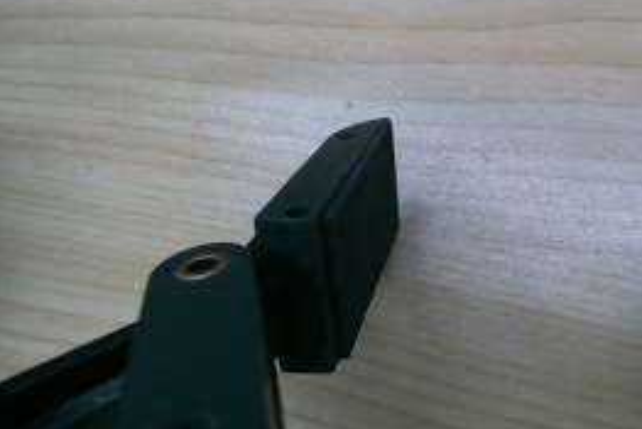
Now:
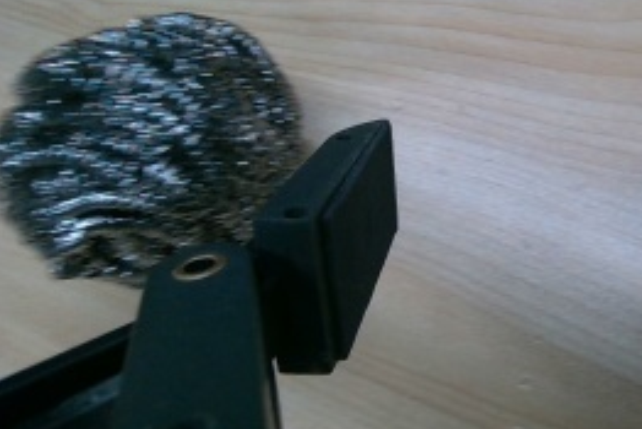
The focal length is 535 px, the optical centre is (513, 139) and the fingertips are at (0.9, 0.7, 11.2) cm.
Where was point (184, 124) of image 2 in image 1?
out of view
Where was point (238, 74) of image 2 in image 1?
out of view
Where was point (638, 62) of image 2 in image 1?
[435, 42]
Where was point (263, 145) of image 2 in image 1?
out of view
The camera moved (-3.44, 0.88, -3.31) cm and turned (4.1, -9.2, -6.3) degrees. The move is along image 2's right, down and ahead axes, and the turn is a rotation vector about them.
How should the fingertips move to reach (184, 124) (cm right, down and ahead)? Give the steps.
Match in image 1: out of view, so can't triangulate
Depth by eye ≈ 10.6 cm
Right of the camera = (x − centre x) × depth / focal length = (184 − 513) × 10.6 / 535 = -6.5 cm
Down from the camera = (y − centre y) × depth / focal length = (124 − 139) × 10.6 / 535 = -0.3 cm
From the fingertips = (right, down, depth) − fingertips = (-6.5, -0.3, 10.6) − (0.9, 0.7, 11.2) = (-7.4, -1.0, -0.6) cm
Between the fingers? no
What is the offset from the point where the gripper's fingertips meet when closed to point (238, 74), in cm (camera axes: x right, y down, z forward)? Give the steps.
Match in image 1: out of view, so can't triangulate
Depth by eye ≈ 12.2 cm
Right of the camera = (x − centre x) × depth / focal length = (238 − 513) × 12.2 / 535 = -6.3 cm
Down from the camera = (y − centre y) × depth / focal length = (74 − 139) × 12.2 / 535 = -1.5 cm
From the fingertips = (right, down, depth) − fingertips = (-6.3, -1.5, 12.2) − (0.9, 0.7, 11.2) = (-7.2, -2.2, 1.0) cm
Between the fingers? no
